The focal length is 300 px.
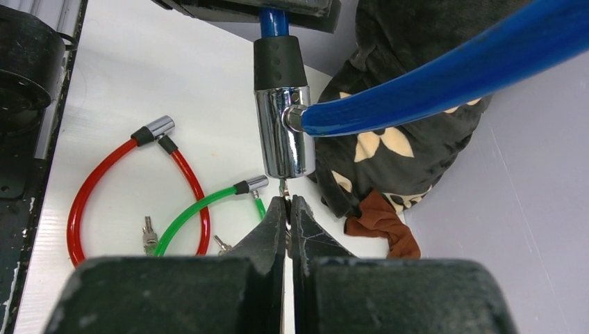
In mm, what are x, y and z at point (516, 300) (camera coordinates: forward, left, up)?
(566, -425, -251)

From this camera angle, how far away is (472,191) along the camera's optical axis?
654mm

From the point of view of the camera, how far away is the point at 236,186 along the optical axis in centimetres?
46.9

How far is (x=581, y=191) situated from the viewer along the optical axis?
516 millimetres

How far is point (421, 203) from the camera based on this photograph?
2.447ft

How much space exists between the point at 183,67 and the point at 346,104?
0.494m

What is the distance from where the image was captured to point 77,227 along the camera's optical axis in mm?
342

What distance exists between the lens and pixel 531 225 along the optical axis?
0.564m

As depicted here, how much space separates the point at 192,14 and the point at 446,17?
452 mm

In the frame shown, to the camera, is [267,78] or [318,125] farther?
[267,78]

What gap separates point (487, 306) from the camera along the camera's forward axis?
31 millimetres

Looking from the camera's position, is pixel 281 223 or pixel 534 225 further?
pixel 534 225

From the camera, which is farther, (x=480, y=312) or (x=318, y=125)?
(x=318, y=125)

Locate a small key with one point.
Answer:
(283, 188)

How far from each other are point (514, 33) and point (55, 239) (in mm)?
428

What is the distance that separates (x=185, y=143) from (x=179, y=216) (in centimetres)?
12.2

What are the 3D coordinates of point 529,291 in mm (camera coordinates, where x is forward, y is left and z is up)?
(553, -440, -230)

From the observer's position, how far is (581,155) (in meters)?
0.520
